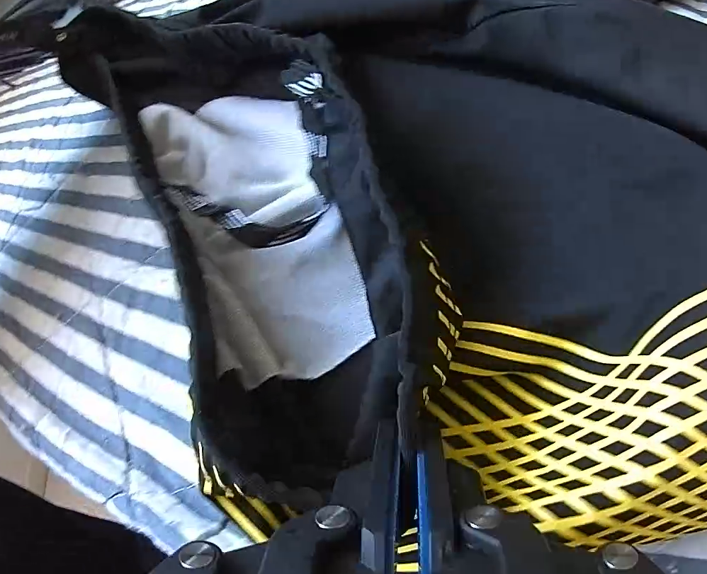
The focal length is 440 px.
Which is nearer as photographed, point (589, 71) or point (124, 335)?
point (589, 71)

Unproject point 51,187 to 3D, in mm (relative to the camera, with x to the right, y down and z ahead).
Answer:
(-202, -68, 233)

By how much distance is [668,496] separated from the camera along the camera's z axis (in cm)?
8.6

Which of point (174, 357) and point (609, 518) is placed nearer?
point (609, 518)

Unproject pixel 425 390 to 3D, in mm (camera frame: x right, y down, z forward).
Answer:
(19, 28, 114)

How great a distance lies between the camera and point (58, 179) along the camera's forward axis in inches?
9.18

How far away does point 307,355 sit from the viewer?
0.142 metres

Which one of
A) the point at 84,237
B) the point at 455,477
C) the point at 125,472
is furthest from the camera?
the point at 84,237

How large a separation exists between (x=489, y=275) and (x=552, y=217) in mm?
32

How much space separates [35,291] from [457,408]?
0.234m

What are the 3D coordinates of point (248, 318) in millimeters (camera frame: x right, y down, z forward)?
(-36, 10, 148)

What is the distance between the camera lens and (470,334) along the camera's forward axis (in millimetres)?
131

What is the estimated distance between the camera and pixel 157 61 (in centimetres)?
19.6

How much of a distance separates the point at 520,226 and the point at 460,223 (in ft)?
0.068

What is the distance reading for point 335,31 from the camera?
17.9cm

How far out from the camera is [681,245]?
122 millimetres

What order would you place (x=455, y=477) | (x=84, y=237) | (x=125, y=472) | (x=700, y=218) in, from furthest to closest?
1. (x=84, y=237)
2. (x=125, y=472)
3. (x=700, y=218)
4. (x=455, y=477)

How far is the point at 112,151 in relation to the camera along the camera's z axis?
0.221 metres

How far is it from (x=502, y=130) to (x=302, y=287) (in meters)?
0.095

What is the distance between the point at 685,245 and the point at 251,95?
193 mm

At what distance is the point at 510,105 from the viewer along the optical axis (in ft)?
0.506

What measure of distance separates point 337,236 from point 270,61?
0.101m

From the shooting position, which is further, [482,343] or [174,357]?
[174,357]
